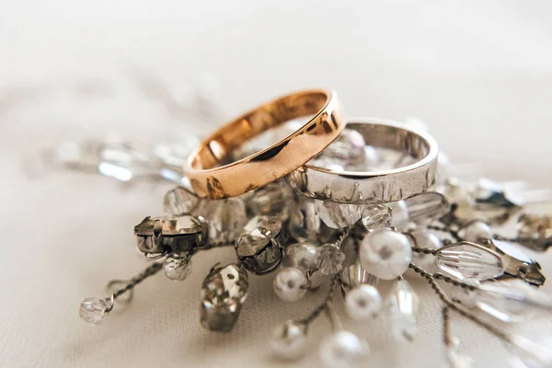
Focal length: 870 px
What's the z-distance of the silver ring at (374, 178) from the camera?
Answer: Around 10.9 centimeters.
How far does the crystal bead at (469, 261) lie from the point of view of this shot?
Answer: Around 10.5 centimeters.
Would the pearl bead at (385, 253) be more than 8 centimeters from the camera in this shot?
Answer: Yes.
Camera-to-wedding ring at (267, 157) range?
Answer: Around 11.3 centimeters.
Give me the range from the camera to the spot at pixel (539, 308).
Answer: Around 10.7 centimeters.
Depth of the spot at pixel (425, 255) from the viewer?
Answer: Around 11.2 centimeters.
